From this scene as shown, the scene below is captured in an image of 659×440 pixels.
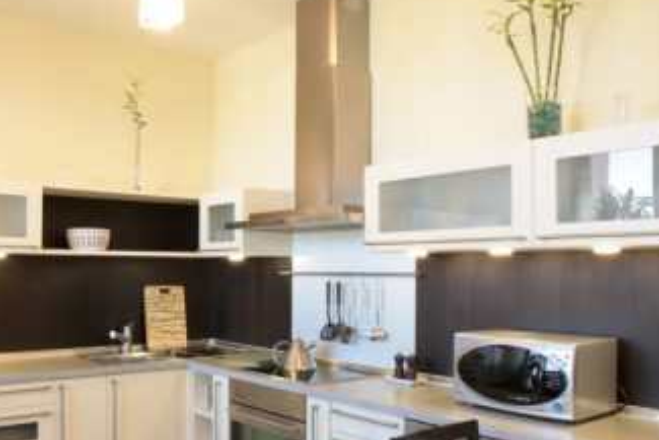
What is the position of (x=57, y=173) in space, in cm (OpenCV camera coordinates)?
(-164, -28, 385)

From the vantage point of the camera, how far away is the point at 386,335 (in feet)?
11.5

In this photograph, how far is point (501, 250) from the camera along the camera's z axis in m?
2.76

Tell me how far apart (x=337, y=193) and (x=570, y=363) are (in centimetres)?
146

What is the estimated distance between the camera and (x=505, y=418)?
99.8 inches

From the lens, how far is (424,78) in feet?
11.3

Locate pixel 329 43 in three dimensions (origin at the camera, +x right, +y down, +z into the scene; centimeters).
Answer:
(-3, -89, 354)

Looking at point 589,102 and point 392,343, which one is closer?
point 589,102

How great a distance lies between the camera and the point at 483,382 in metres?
2.68

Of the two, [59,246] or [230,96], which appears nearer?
[59,246]

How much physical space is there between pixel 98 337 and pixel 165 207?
0.97 meters

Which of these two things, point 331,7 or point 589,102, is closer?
point 589,102

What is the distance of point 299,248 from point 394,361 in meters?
0.94

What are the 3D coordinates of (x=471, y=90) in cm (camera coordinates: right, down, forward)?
(61, -58, 326)

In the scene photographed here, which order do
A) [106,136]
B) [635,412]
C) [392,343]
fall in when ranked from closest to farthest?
[635,412]
[392,343]
[106,136]

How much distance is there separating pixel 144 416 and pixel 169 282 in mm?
1038

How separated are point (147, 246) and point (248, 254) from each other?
82cm

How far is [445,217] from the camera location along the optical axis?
290 centimetres

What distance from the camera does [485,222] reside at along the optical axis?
2746mm

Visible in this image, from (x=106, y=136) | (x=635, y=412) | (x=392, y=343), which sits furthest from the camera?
(x=106, y=136)

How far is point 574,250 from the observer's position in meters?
2.87

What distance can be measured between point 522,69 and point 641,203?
79 centimetres

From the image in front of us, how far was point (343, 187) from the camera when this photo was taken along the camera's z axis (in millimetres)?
3532
